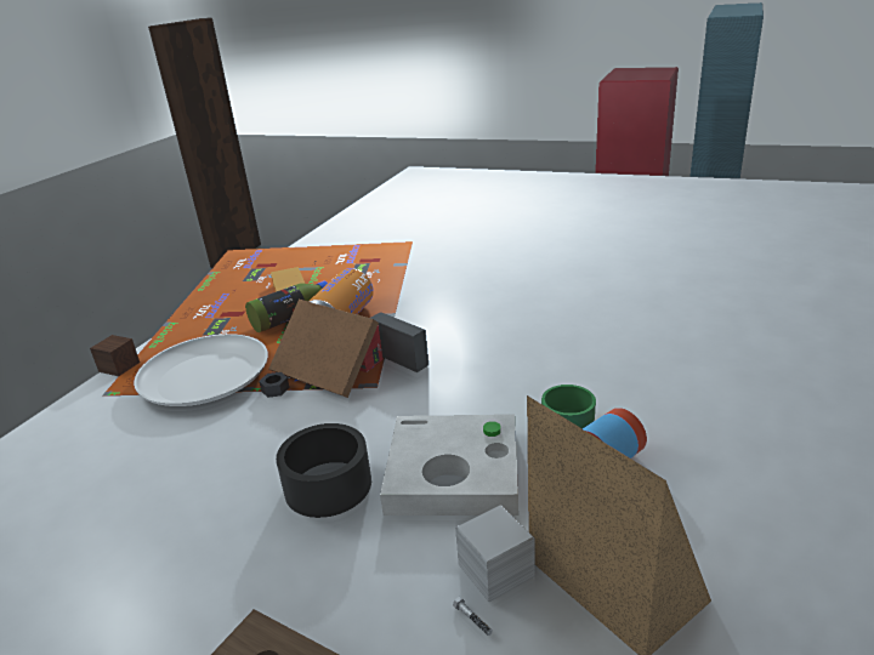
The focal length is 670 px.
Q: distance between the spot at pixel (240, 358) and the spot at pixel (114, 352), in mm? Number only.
171
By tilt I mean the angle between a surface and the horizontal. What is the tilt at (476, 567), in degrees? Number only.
90
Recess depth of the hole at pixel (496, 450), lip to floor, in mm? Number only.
10
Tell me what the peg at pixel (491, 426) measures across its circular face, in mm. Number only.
19
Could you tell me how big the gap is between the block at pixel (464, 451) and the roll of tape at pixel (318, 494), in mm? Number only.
19
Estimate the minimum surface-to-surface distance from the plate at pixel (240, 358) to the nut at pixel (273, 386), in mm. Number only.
11
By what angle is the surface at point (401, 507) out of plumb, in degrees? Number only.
0
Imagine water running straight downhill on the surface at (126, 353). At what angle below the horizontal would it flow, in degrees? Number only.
90
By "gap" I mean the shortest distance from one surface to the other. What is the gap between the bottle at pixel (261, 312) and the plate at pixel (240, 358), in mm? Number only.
32
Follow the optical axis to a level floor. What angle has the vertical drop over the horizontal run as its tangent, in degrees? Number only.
29
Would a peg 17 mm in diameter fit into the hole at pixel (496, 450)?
yes
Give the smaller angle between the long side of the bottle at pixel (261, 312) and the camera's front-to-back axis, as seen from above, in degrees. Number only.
53
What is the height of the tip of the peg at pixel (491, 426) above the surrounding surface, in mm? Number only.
6
